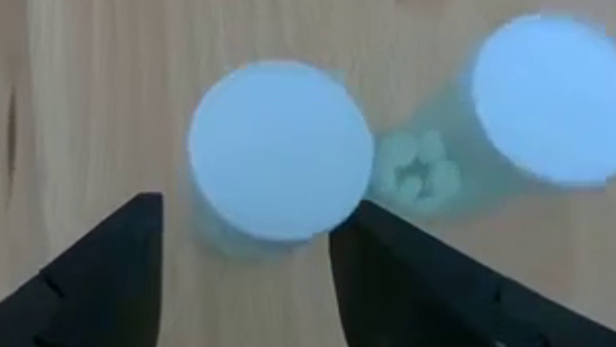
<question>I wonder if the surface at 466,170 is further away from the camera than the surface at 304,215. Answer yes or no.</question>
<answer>yes</answer>
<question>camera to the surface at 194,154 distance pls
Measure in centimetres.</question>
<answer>Somewhere near 9.2cm.</answer>
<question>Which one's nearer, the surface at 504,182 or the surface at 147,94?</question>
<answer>That's the surface at 504,182.</answer>
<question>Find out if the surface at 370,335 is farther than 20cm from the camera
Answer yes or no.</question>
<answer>no</answer>
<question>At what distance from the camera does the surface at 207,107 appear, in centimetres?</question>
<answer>9.4cm from the camera.</answer>
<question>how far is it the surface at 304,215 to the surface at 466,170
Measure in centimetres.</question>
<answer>Looks like 3.7cm.</answer>
